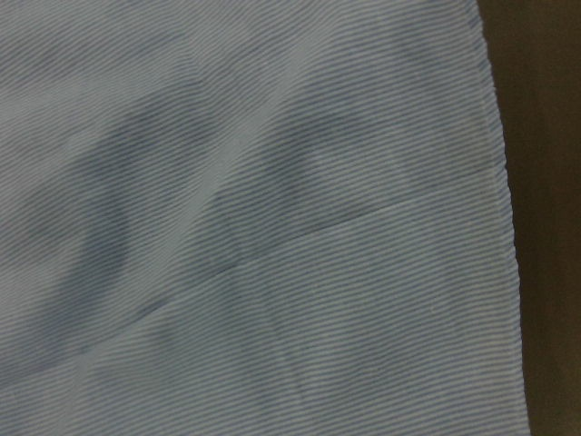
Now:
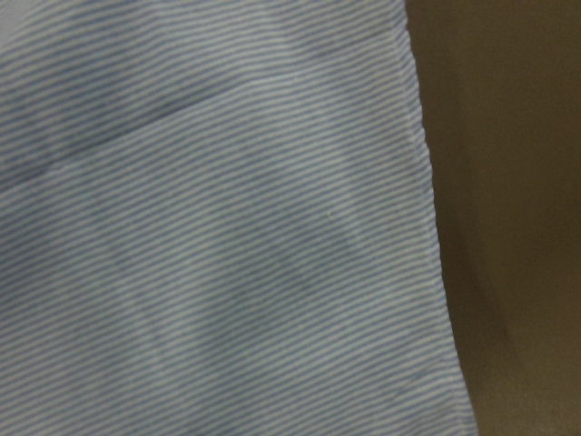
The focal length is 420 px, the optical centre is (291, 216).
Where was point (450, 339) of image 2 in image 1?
[525, 418]
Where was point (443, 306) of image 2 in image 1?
[521, 391]
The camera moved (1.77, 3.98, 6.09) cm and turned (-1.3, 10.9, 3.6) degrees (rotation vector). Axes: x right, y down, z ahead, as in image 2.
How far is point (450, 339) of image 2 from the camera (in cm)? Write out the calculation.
In image 1: (525, 418)
Lens distortion: small
With the camera's turn undone = (525, 418) rotated by (1.3, -10.9, -3.6) degrees = (438, 379)
Parallax in y = 379 − 339 = 40 px
Pixels from centre = 379 − 216 = 163 px
Depth = (focal length × move down − pixels from centre × move ahead) / parallax = (420 × 3.98 − 163 × 6.09) / 40 = (1671.6 − 992.67) / 40 = 678.93 / 40 = 17.0 cm
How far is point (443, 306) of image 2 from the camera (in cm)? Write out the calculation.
In image 1: (521, 391)
Lens distortion: small
With the camera's turn undone = (521, 391) rotated by (1.3, -10.9, -3.6) degrees = (434, 355)
Parallax in y = 355 − 306 = 49 px
Pixels from centre = 355 − 216 = 139 px
Depth = (focal length × move down − pixels from centre × move ahead) / parallax = (420 × 3.98 − 139 × 6.09) / 49 = (1671.6 − 846.51) / 49 = 825.09 / 49 = 16.8 cm
